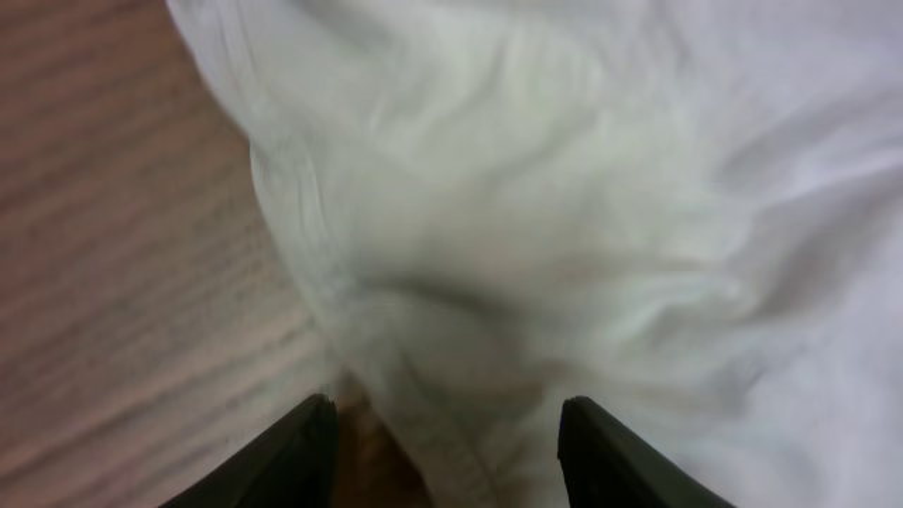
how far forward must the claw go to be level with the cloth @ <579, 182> Roughly 2.2in ahead of the tips.
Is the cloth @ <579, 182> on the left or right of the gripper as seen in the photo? Hmm, right.
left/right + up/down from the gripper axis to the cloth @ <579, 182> Move 1.5in right and 1.4in up.
